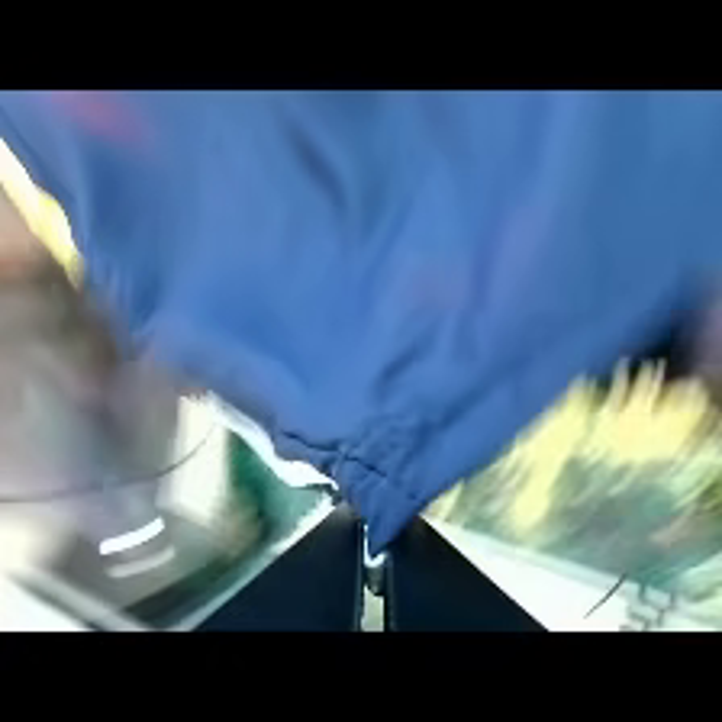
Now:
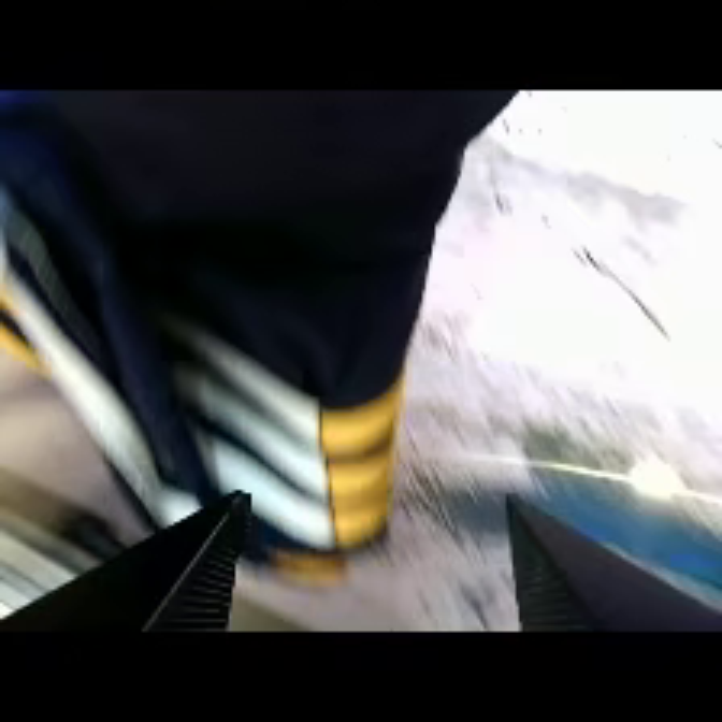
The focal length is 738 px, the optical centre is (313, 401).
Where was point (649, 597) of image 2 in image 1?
on the gripper
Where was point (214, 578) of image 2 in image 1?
on the gripper
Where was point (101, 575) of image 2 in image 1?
on the gripper
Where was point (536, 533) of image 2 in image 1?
on the gripper
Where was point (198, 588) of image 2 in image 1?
on the gripper
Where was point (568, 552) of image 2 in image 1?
on the gripper
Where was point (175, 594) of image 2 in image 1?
on the gripper
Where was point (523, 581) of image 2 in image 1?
on the gripper
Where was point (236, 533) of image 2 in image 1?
on the gripper
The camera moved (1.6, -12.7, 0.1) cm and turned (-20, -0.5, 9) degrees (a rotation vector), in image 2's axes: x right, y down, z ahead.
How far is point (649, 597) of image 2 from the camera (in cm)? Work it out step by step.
Match in image 1: it moves with the camera, so can't triangulate
Depth ≈ 11.4 cm
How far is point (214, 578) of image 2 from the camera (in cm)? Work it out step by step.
Match in image 1: it moves with the camera, so can't triangulate
Depth ≈ 14.4 cm
